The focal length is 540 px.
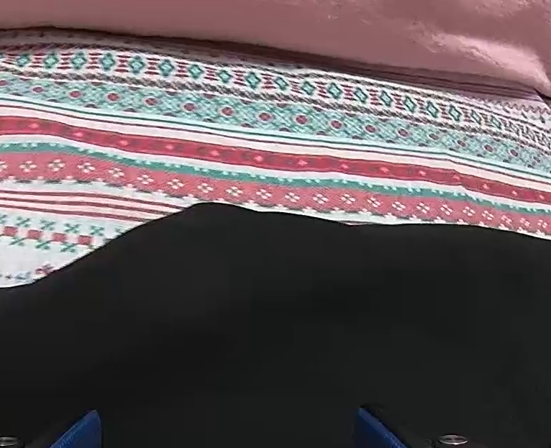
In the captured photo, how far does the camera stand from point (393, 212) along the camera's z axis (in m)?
0.275

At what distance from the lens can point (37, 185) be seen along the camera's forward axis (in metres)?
0.227

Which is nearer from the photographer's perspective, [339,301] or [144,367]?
[144,367]

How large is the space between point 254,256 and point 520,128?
0.885 feet

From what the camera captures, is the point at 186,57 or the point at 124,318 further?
the point at 186,57

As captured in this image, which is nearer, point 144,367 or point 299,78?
point 144,367

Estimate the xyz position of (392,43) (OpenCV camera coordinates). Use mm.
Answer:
(82, -127, 355)

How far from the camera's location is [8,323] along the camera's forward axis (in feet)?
0.530

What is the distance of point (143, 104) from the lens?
286mm

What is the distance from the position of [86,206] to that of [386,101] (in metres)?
0.210

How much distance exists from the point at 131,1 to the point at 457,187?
0.737 feet

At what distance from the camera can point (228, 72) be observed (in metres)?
0.323

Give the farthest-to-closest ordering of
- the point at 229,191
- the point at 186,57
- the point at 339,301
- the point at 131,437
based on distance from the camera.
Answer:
the point at 186,57
the point at 229,191
the point at 339,301
the point at 131,437

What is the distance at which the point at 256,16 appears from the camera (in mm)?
326

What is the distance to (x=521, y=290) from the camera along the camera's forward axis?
23.9cm

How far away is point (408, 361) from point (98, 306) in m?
0.118

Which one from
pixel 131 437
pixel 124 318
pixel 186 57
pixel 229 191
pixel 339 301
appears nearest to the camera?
pixel 131 437

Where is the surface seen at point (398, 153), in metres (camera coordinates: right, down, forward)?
(0.073, -0.042, 0.312)

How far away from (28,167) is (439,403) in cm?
20.7

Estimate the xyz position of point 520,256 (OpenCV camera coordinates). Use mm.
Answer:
(125, 14, 253)

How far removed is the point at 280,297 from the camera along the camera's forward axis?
0.198 metres

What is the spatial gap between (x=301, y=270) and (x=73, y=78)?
0.593 feet

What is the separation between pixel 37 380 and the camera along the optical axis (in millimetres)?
153
